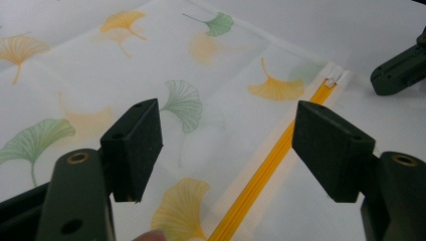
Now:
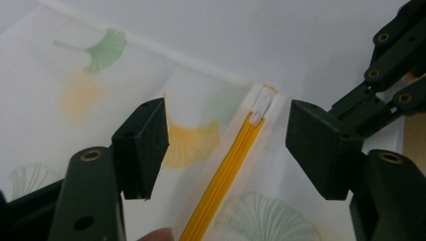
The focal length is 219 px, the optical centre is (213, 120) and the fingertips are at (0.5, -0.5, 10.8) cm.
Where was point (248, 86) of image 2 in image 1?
[324, 64]
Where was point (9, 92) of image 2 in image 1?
[155, 38]
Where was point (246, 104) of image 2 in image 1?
[323, 74]
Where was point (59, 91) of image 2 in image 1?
[189, 43]
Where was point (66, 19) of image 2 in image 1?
[188, 2]
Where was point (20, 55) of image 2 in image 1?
[160, 18]
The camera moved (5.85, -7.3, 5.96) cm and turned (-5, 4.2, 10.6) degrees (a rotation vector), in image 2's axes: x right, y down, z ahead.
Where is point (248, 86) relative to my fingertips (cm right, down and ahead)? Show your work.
In image 1: (324, 64)
Lens distortion: small
With the camera's turn undone = (324, 64) rotated by (5, -4.2, -10.6) degrees = (294, 27)
Shift in y = 27 − 86 = -59 px
Pixels from centre = 27 − 120 = -93 px
Depth = (focal length × move down − pixels from centre × move ahead) / shift = (219 × (-7.3) − (-93) × 5.96) / (-59) = (-1598.7 − (-554.28)) / (-59) = -1044.42 / (-59) = 17.7 cm
Right of the camera = (x − centre x) × depth / focal length = (248 − 213) × 17.7 / 219 = 2.8 cm
Down from the camera = (y − centre y) × depth / focal length = (86 − 120) × 17.7 / 219 = -2.7 cm
From the fingertips = (right, down, depth) − fingertips = (2.8, -2.7, 17.7) − (0.5, -0.5, 10.8) = (2.3, -2.2, 6.9) cm
Between the fingers? no
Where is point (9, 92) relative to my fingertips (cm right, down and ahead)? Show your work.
In image 1: (155, 38)
Lens distortion: small
With the camera's turn undone = (155, 38) rotated by (5, -4.2, -10.6) degrees = (118, 28)
Shift in x = 118 − 9 = 109 px
Pixels from centre = 118 − 213 = -95 px
Depth = (focal length × move right − pixels from centre × move ahead) / shift = (219 × 5.85 − (-95) × 5.96) / 109 = (1281.15 − (-566.2)) / 109 = 1847.35 / 109 = 16.9 cm
Right of the camera ≈ -15.9 cm
Down from the camera ≈ -2.2 cm
From the fingertips = (right, down, depth) − fingertips = (-15.9, -2.2, 16.9) − (0.5, -0.5, 10.8) = (-16.4, -1.7, 6.1) cm
Between the fingers? no
